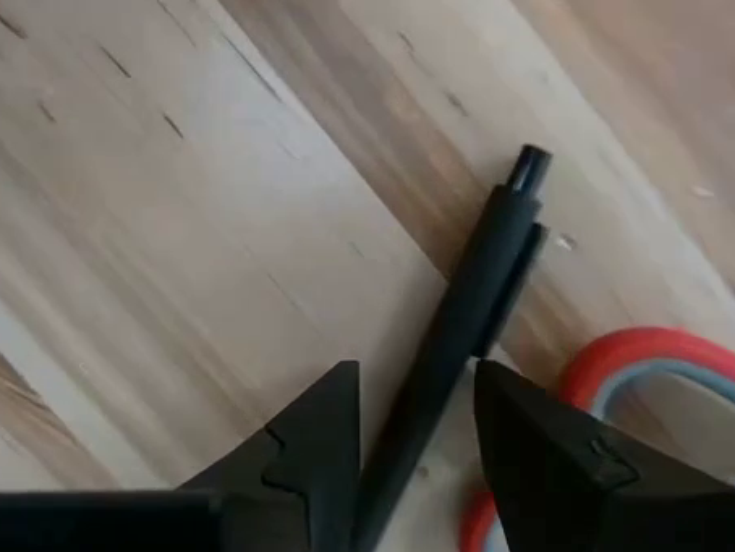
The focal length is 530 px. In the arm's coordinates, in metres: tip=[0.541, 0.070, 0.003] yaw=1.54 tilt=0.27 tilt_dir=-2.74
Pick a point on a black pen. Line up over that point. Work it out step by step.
Black pen: at (454, 365)
Spot straight below the gripper: (425, 382)
Error right in the picture ≈ 0.006 m
Error up in the picture ≈ 0.004 m
Picture right, in the arm's axes = (cos(yaw), sin(yaw)) = (cos(1.54), sin(1.54)) = (0.031, 1.000)
Picture up, in the arm's axes = (-sin(yaw), cos(yaw)) = (-1.000, 0.031)
Move = error right × picture right + error up × picture up = 0.006 × (0.031, 1.000) + 0.004 × (-1.000, 0.031) = (-0.004, 0.006) m
Goal = tip + move = (0.541, 0.070) + (-0.004, 0.006) = (0.537, 0.076) m
Distance to move = √((-0.004)² + 0.006²) = 0.007 m
Lined up before moving (within 0.02 m)? 0.007 < 0.02, so yes
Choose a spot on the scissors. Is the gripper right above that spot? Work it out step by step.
Scissors: at (688, 376)
Spot straight below the gripper: (425, 382)
Error right in the picture ≈ 0.052 m
Error up in the picture ≈ 0.004 m
Picture right, in the arm's axes = (cos(yaw), sin(yaw)) = (cos(1.54), sin(1.54)) = (0.031, 1.000)
Picture up, in the arm's axes = (-sin(yaw), cos(yaw)) = (-1.000, 0.031)
Move = error right × picture right + error up × picture up = 0.052 × (0.031, 1.000) + 0.004 × (-1.000, 0.031) = (-0.002, 0.052) m
Goal = tip + move = (0.541, 0.070) + (-0.002, 0.052) = (0.539, 0.122) m
Distance to move = √((-0.002)² + 0.052²) = 0.052 m
Lined up (within 0.02 m)? 0.052 ≥ 0.02, so no
